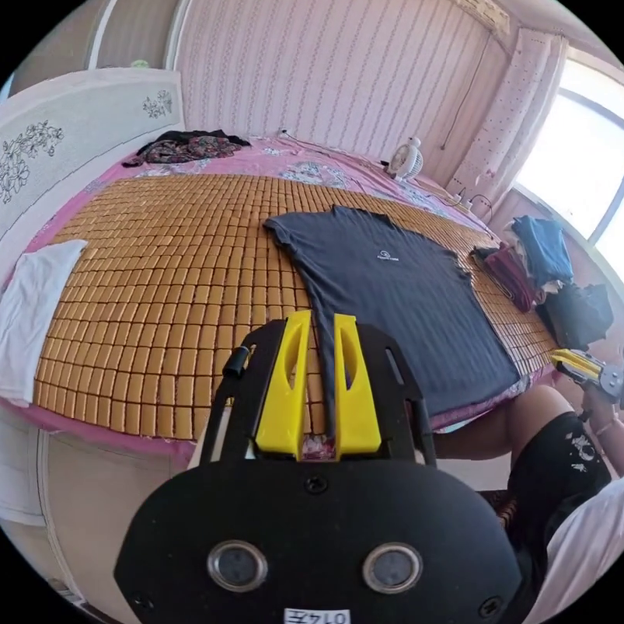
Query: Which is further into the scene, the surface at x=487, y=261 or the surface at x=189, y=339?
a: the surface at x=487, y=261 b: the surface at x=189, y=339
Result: a
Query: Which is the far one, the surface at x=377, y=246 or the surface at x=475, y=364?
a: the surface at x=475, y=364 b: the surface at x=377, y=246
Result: b
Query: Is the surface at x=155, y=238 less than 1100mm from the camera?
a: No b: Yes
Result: b
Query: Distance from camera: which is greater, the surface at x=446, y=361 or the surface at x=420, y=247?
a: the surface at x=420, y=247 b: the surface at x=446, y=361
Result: a
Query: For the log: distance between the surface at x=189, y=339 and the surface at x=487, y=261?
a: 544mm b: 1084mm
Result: b
